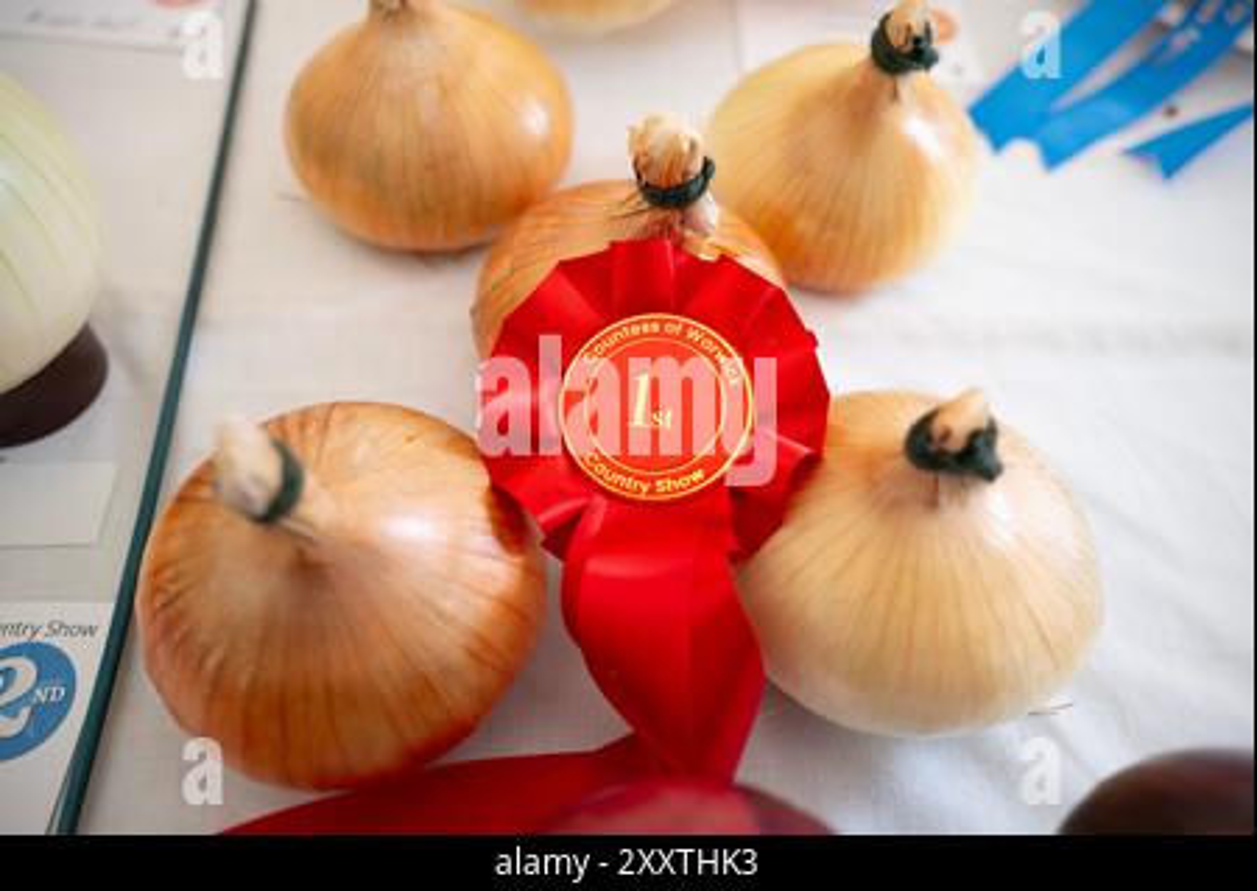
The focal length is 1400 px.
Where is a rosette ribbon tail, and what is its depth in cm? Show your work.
Position in the image: (669, 629)
Endpoints: (627, 504), (719, 780)
Span in pixels = √((719 − 627)² + (780 − 504)²) = 291 px
True span ≈ 7.3 cm
Distance = focal length × true span ÷ span in pixels = 1400 × 7.3 ÷ 291 = 35.1 cm
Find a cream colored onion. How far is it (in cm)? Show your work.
Position in the image: (339, 596)
Endpoints: (155, 682), (518, 512)
Span in pixels = √((518 − 155)² + (682 − 512)²) = 401 px
True span ≈ 9.2 cm
Distance = focal length × true span ÷ span in pixels = 1400 × 9.2 ÷ 401 = 32.1 cm
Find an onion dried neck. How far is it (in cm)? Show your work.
Position in the image: (266, 481)
Endpoints: (219, 437), (319, 529)
Span in pixels = √((319 − 219)² + (529 − 437)²) = 136 px
True span ≈ 2.8 cm
Distance = focal length × true span ÷ span in pixels = 1400 × 2.8 ÷ 136 = 28.8 cm
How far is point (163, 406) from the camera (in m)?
0.416
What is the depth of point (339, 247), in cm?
46.2
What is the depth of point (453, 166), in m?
0.411
